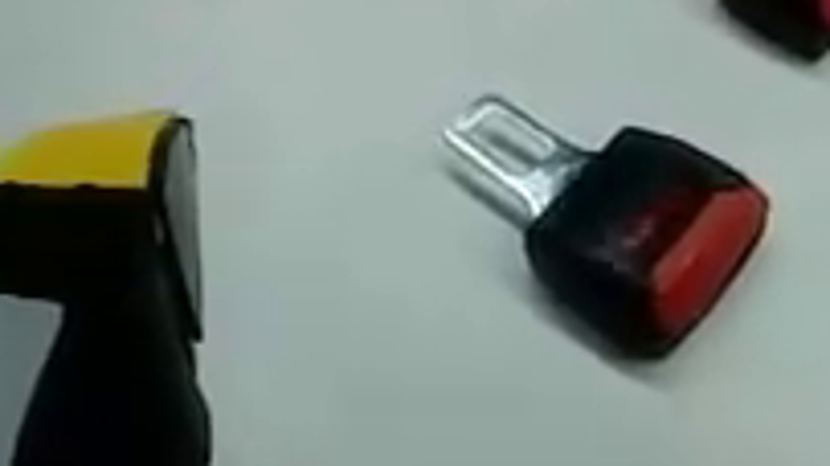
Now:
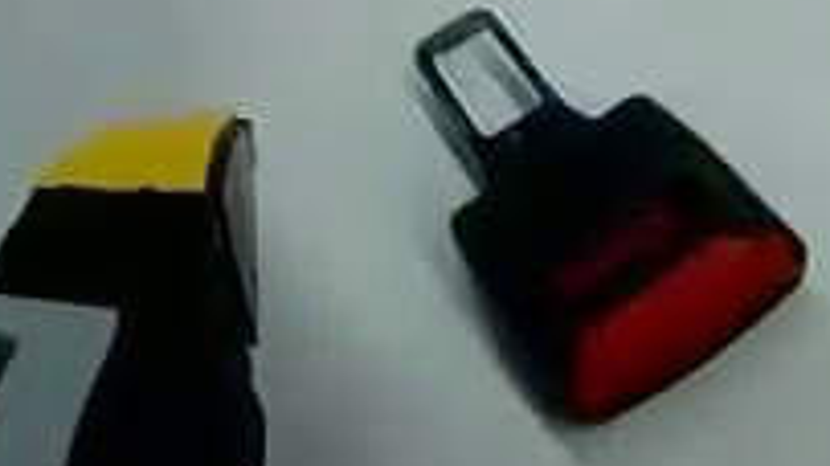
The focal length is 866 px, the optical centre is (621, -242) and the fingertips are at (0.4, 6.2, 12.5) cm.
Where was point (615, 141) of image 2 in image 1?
[621, 156]
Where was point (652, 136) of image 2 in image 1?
[648, 148]
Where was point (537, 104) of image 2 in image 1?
[553, 149]
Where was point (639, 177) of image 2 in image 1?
[650, 171]
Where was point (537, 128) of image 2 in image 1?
[558, 165]
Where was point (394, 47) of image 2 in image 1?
[422, 136]
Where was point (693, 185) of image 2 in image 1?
[690, 167]
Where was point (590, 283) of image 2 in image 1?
[640, 244]
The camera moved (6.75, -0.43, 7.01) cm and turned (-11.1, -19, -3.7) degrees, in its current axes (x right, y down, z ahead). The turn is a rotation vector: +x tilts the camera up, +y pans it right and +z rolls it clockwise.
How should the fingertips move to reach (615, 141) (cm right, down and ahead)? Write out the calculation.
Match in image 1: (621, 156)
Lens distortion: large, but it mostly cancels out here
Without the rotation = (621, 156) rotated by (11.1, 19, 3.7) degrees = (889, -11)
Parallax in x = 889 - 615 = 274 px
Pixels from centre = 889 - 621 = 268 px
Depth = (focal length * move right - pixels from centre * move ahead) / parallax = (866 * 6.75 - 268 * 7.01) / 274 = (5845.5 - 1878.68) / 274 = 3966.82 / 274 = 14.5 cm
Right of the camera ≈ -0.1 cm
Down from the camera ≈ 6.9 cm
From the fingertips = (right, down, depth) - fingertips = (-0.1, 6.9, 14.5) - (0.4, 6.2, 12.5) = (-0.5, 0.7, 2.0) cm
Between the fingers? no
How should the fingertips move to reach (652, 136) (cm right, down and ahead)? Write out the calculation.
Match in image 1: (648, 148)
Lens distortion: large, but it mostly cancels out here
Without the rotation = (648, 148) rotated by (11.1, 19, 3.7) degrees = (918, -14)
Parallax in x = 918 - 652 = 266 px
Pixels from centre = 918 - 621 = 297 px
Depth = (focal length * move right - pixels from centre * move ahead) / parallax = (866 * 6.75 - 297 * 7.01) / 266 = (5845.5 - 2081.97) / 266 = 3763.53 / 266 = 14.1 cm
Right of the camera ≈ 0.5 cm
Down from the camera ≈ 6.7 cm
From the fingertips = (right, down, depth) - fingertips = (0.5, 6.7, 14.1) - (0.4, 6.2, 12.5) = (0.1, 0.5, 1.6) cm
Between the fingers? no
